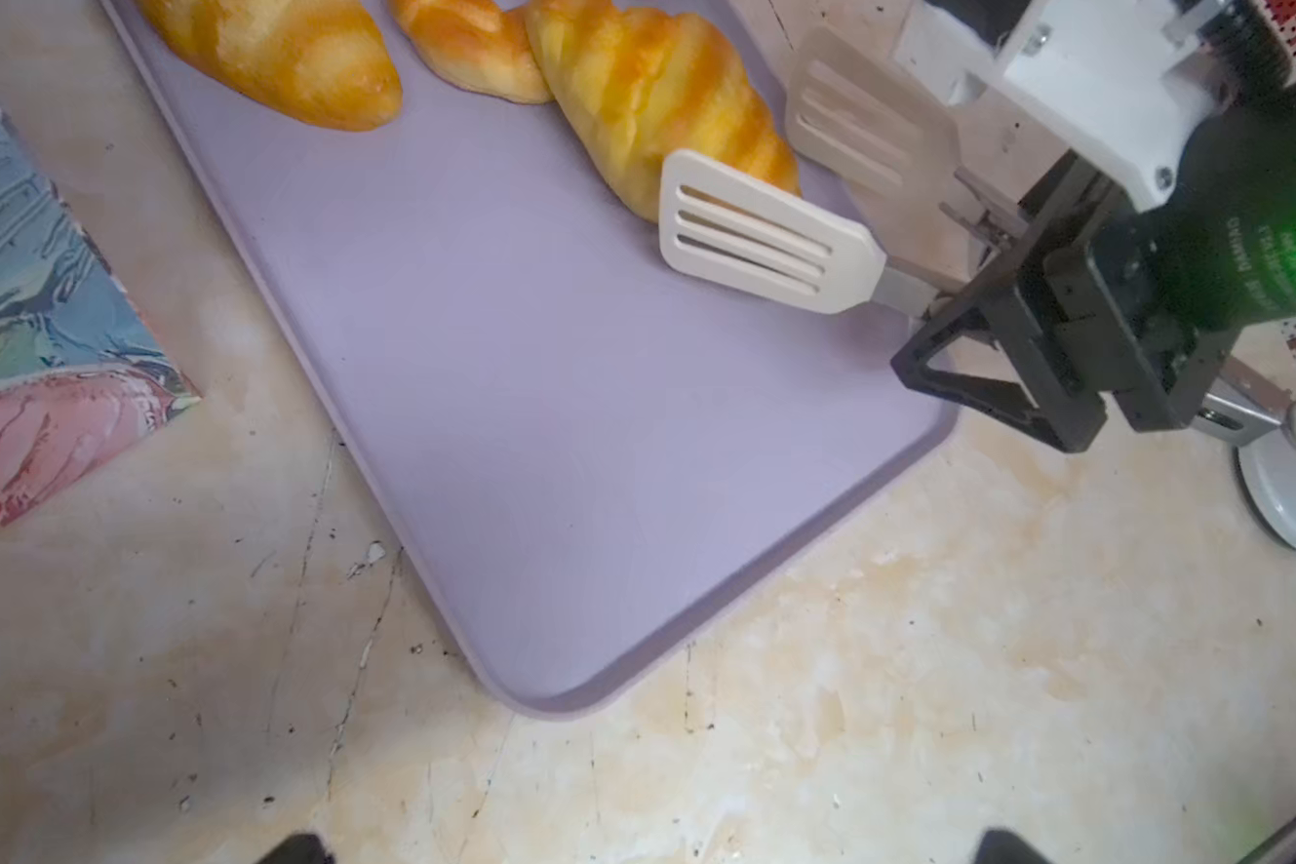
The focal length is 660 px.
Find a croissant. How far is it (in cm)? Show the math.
Position in the image: (645, 72)
Opposite edges: (583, 142), (736, 53)
Size in the image = √((736 − 583)² + (142 − 53)²) = 177 px
Actual size ≈ 7.0 cm
Distance from the camera = focal length × actual size ÷ size in the image = 660 × 7.0 ÷ 177 = 26.1 cm
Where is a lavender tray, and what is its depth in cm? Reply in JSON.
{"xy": [611, 429], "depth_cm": 27.2}
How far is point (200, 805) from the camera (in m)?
0.200
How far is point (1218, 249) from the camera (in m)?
0.175
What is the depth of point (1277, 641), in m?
0.380
